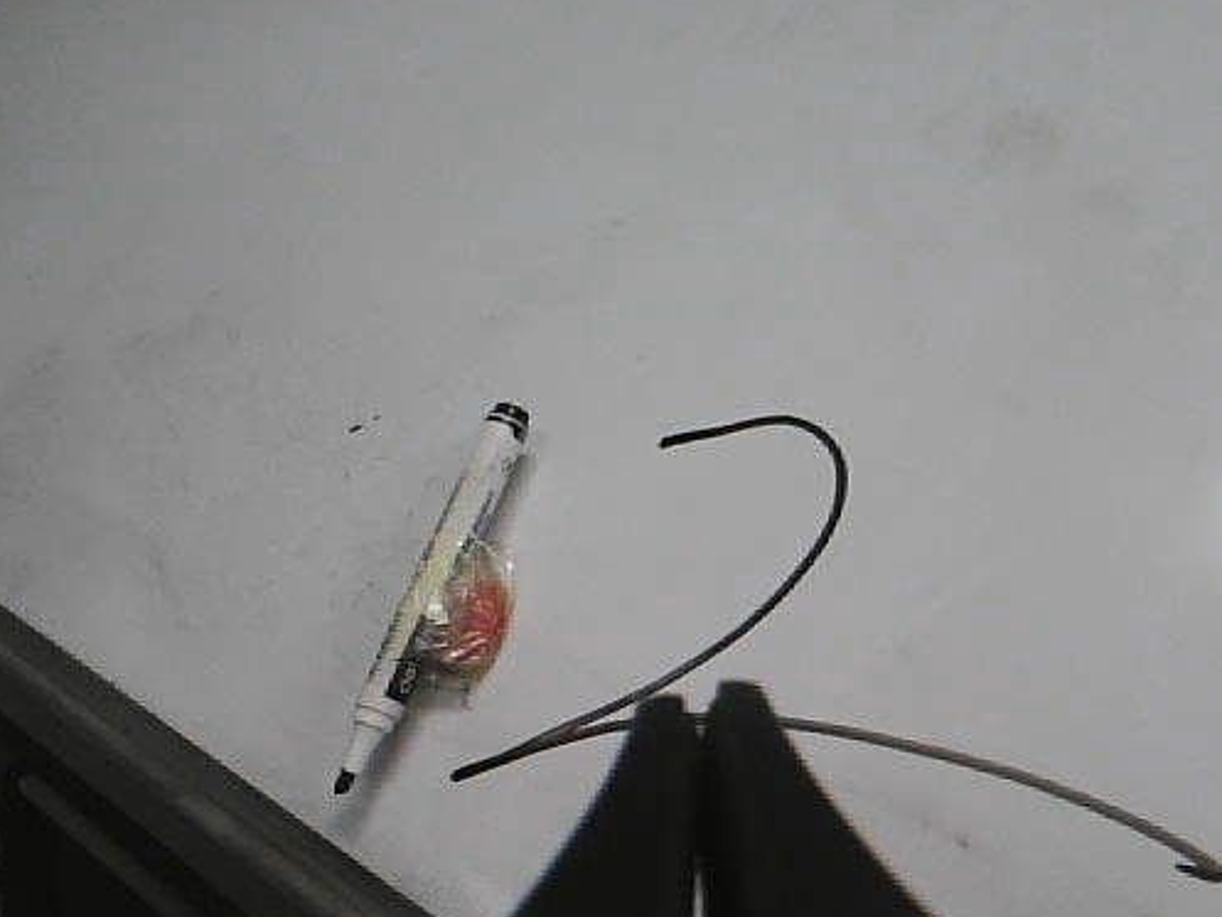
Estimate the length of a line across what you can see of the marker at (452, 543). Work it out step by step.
True size ≈ 13.6 cm
Edges: (339, 791), (516, 407)
Size in pixels = √((516 - 339)² + (791 - 407)²) = 423 px
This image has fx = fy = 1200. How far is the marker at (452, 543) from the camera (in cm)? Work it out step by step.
Distance from the camera = focal length × true size / size in pixels = 1200 × 13.6 / 423 = 38.6 cm
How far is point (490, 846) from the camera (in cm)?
36.5
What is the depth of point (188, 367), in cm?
53.1
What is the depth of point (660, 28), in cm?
52.3
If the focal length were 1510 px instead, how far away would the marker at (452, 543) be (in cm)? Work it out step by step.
Distance from the camera = focal length × true size / size in pixels = 1510 × 13.6 / 423 = 48.5 cm
